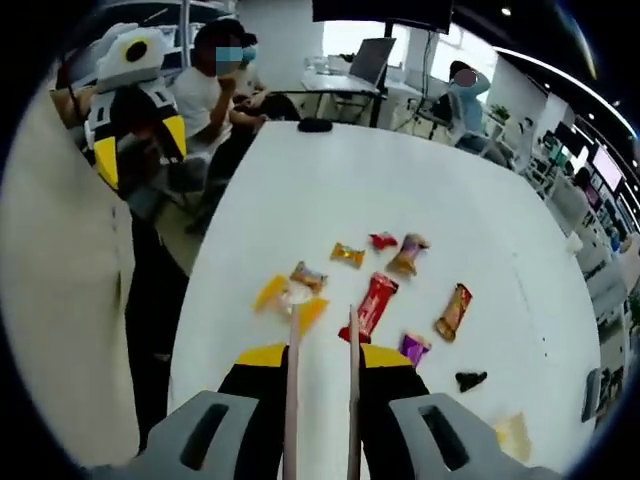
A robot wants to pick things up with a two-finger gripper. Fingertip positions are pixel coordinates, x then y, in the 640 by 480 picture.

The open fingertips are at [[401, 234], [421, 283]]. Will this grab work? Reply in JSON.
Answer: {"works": true}

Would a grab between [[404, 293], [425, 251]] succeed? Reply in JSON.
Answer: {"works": false, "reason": "finger_hits_object"}

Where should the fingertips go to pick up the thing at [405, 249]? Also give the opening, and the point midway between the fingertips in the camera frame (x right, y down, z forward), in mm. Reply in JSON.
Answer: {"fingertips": [[393, 244], [421, 262]], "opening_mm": 48, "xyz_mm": [122, 8, 292]}

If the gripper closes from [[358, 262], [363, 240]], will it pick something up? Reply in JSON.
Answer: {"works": false, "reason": "finger_hits_object"}

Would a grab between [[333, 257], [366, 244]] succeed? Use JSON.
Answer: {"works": false, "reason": "slips"}

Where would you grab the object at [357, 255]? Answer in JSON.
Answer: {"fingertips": [[342, 268], [352, 245]]}

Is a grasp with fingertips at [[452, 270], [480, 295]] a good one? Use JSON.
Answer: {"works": false, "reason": "misses"}

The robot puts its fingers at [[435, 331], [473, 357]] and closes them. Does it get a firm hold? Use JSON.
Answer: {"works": false, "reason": "slips"}

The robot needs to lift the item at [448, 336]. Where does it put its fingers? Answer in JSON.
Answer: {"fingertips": [[441, 301], [466, 320]]}

